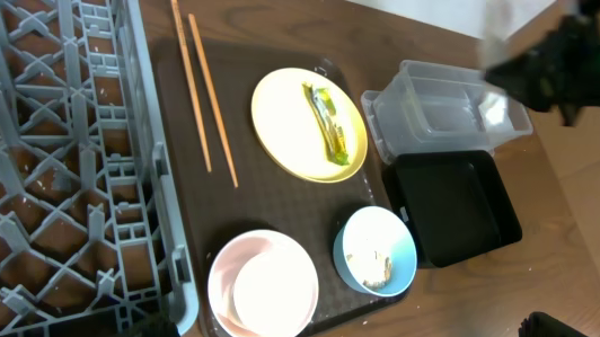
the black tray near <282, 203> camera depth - 0.475 m
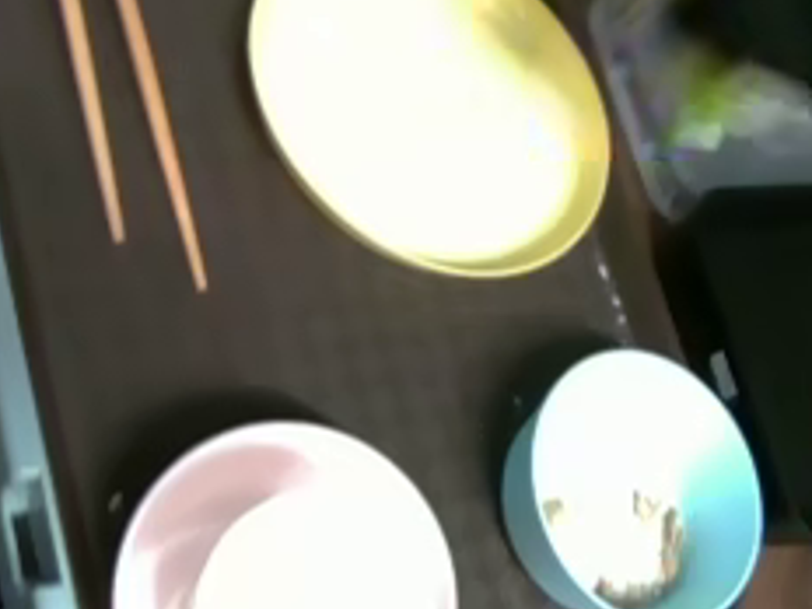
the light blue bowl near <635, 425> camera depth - 0.519 m
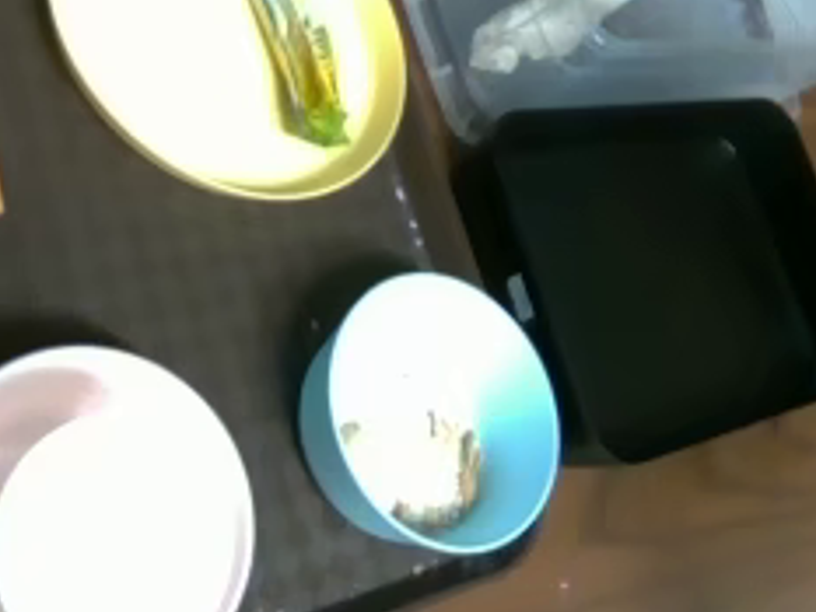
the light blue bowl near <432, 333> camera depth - 0.518 m
